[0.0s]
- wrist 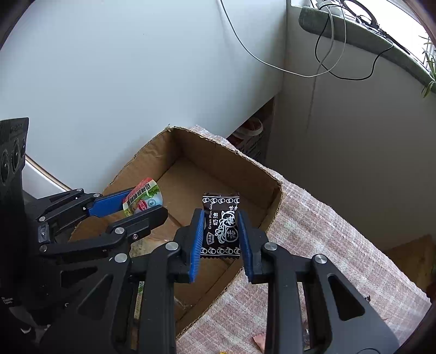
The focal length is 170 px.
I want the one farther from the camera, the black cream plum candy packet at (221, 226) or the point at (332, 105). point at (332, 105)
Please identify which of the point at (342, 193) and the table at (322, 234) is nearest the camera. table at (322, 234)
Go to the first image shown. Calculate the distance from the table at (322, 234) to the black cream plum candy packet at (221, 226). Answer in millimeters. 144
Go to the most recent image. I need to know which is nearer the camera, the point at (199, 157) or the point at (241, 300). point at (241, 300)
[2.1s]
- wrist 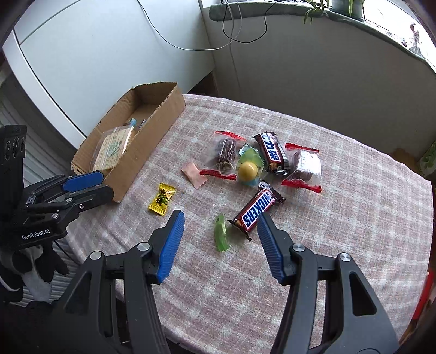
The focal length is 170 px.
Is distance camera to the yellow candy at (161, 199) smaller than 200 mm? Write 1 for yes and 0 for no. 0
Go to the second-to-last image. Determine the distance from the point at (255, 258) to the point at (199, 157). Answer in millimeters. 169
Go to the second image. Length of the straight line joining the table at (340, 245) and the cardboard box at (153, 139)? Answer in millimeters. 345
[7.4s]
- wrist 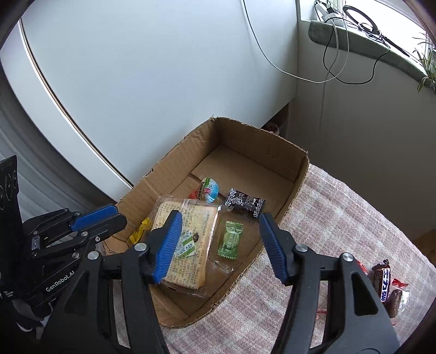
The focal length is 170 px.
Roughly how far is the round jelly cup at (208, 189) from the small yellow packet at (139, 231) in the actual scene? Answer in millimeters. 129
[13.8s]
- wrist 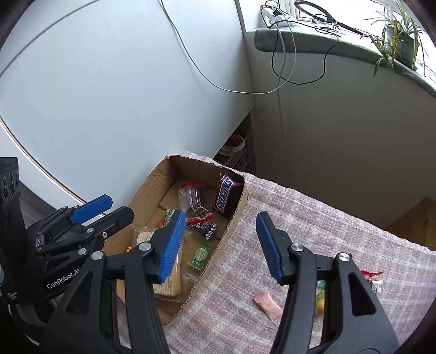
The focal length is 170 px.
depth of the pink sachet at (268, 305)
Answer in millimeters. 173
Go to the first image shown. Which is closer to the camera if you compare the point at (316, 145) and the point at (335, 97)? point at (335, 97)
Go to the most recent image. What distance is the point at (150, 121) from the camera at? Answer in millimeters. 301
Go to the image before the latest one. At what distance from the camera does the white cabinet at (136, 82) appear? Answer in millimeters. 186
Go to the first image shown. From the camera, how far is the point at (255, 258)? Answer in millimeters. 72
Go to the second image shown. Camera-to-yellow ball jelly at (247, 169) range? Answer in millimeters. 220
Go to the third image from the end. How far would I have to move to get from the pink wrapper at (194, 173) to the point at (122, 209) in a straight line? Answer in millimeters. 142
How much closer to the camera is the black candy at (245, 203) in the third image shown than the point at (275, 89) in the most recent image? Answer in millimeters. 293
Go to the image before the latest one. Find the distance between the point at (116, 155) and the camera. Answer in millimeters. 222
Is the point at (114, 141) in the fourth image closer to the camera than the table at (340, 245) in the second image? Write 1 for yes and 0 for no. 0
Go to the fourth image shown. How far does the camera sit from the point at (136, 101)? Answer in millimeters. 258
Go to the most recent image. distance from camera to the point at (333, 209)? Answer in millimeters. 239
